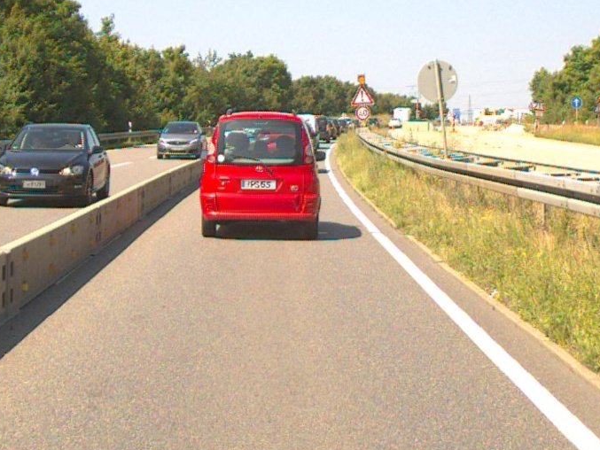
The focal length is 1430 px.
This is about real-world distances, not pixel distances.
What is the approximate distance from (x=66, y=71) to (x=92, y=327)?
62883 mm

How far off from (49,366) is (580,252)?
236 inches

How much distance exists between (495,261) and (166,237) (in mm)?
6121

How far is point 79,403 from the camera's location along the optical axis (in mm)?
8008

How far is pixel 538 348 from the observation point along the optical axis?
10.1 m

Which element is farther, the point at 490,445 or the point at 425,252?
the point at 425,252

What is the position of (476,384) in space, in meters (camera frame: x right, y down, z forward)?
(1.06, 0.91, 8.73)

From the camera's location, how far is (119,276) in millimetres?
14382

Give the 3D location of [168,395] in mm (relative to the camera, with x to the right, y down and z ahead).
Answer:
(-759, 933, 8332)

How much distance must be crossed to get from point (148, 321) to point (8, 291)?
1.10 metres

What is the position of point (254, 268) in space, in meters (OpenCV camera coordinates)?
(-0.48, 0.44, 15.35)

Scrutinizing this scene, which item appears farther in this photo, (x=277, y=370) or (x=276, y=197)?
(x=276, y=197)

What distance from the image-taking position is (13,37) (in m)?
69.0

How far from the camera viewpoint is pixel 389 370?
9105 millimetres

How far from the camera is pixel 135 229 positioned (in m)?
20.4

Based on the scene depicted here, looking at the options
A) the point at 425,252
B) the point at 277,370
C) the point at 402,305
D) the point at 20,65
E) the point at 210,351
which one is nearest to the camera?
the point at 277,370

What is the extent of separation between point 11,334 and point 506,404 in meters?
4.03

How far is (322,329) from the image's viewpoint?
11.0 metres

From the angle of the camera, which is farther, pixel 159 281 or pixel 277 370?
pixel 159 281

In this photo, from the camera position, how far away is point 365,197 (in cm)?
2920

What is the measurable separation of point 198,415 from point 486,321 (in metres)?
4.35

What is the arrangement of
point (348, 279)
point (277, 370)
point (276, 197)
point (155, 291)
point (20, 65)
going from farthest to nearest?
point (20, 65)
point (276, 197)
point (348, 279)
point (155, 291)
point (277, 370)

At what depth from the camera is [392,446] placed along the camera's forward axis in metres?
6.93
